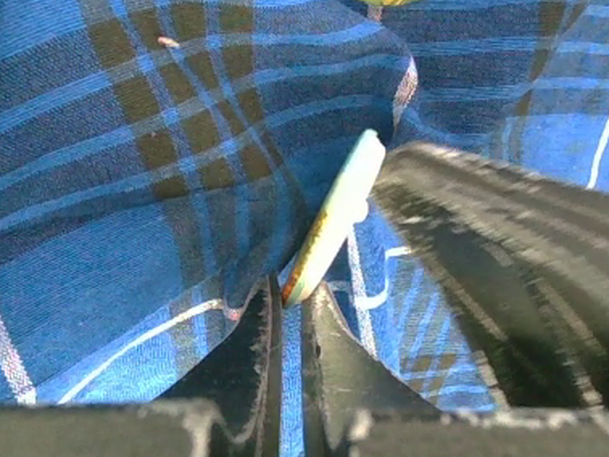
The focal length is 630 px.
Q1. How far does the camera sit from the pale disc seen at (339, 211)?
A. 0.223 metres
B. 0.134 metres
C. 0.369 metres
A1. B.

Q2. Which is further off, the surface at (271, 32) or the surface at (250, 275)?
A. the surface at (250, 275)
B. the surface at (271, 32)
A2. A.

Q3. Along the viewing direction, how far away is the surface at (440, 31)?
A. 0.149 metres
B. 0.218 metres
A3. A.

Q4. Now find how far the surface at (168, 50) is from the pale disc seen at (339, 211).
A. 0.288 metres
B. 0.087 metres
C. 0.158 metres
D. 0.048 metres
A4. D.

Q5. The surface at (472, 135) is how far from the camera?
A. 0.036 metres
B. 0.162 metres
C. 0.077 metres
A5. B.

